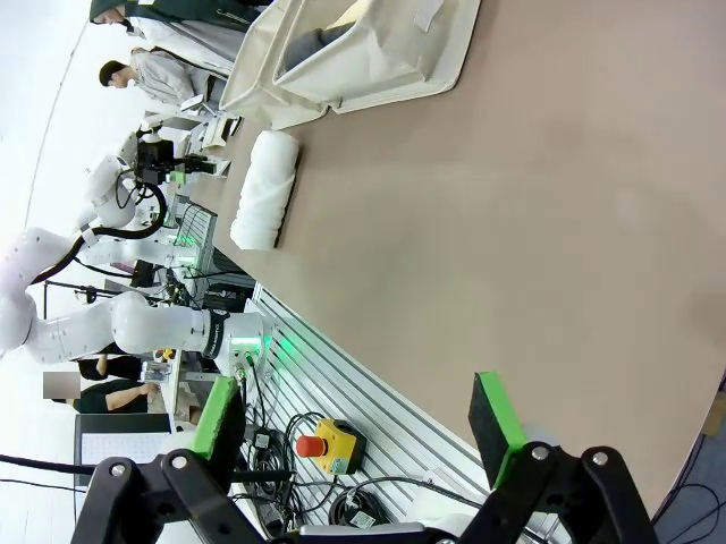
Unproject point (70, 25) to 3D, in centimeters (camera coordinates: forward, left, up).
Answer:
(372.7, 398.0, 345.6)

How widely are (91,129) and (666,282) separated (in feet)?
18.835

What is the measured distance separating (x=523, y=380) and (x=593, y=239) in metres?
0.118

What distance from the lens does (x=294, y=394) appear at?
890mm

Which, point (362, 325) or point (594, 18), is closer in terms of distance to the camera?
point (594, 18)

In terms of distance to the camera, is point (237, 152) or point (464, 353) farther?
point (237, 152)

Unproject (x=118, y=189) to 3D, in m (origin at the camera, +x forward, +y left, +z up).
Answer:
(0.791, 0.549, 0.202)

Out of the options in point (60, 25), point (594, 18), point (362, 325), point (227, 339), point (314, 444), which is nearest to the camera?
point (594, 18)

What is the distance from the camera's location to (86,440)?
100.6cm

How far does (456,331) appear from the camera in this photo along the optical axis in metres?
0.358

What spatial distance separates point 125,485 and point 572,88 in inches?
14.82

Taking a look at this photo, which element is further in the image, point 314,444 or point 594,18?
point 314,444

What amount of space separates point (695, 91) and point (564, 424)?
260 mm

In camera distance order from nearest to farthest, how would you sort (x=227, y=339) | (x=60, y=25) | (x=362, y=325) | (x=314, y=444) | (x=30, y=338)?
(x=362, y=325) → (x=314, y=444) → (x=30, y=338) → (x=227, y=339) → (x=60, y=25)

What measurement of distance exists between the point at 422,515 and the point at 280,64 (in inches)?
27.24

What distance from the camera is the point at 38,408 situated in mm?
2978

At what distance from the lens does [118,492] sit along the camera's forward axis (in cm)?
7.6

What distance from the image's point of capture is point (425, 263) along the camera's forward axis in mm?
404

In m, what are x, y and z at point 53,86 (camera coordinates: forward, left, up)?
(3.768, 4.001, 2.495)

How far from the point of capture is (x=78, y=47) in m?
3.886

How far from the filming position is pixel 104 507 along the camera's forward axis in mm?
70

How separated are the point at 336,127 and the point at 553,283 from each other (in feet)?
1.471

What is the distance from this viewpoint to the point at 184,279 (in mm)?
1999
